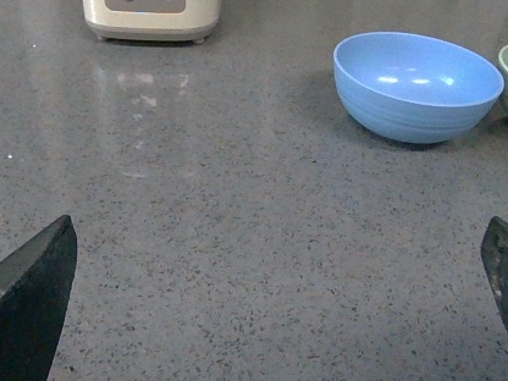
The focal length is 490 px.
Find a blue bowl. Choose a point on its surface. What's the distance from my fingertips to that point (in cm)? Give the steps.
Where the fingertips would meet: at (272, 234), depth ≈ 10.2 cm
Blue bowl: at (415, 87), depth ≈ 44.4 cm
Forward = object depth - fingertip depth = 44.4 - 10.2 = 34.2 cm
Right of the fingertips ≈ 16.1 cm
Down from the fingertips ≈ -6.2 cm
Straight-line distance = sqrt(forward^2 + right^2 + down^2) = sqrt(34.2^2 + 16.1^2 + (-6.2)^2) = 38.3 cm
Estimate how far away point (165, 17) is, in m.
0.511
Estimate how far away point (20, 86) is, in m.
0.455
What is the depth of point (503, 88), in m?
0.400
